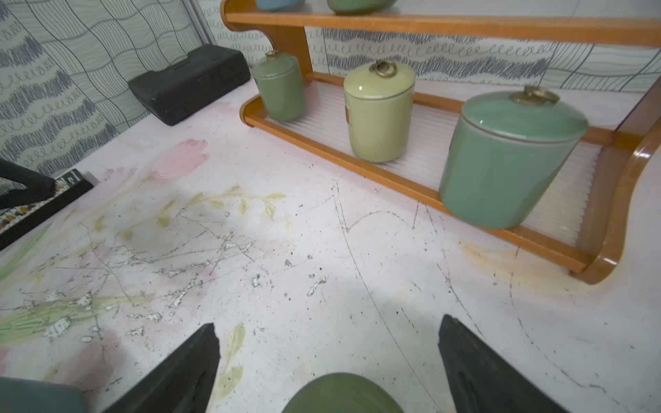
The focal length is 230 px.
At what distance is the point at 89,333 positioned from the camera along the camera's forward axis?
0.801 ft

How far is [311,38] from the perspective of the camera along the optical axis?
530 mm

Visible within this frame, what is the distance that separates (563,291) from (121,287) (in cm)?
44.7

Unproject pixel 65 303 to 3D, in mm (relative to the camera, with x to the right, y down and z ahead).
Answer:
(-309, 112, 272)

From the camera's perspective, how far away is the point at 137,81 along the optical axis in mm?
531

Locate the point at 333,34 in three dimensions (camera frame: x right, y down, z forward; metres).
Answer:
(0.014, -0.338, 0.500)

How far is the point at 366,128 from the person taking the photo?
269 mm

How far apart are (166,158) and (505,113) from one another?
503 mm

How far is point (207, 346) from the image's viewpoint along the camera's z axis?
0.089m

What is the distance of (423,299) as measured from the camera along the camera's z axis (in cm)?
20.7

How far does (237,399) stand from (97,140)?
639 millimetres

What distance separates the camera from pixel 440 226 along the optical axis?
0.814 feet

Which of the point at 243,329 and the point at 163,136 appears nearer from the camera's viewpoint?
the point at 243,329

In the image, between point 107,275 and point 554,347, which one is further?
point 107,275

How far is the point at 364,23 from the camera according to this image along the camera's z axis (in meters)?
0.212

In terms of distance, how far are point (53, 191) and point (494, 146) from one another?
62.6 cm

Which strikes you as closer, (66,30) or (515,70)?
(515,70)
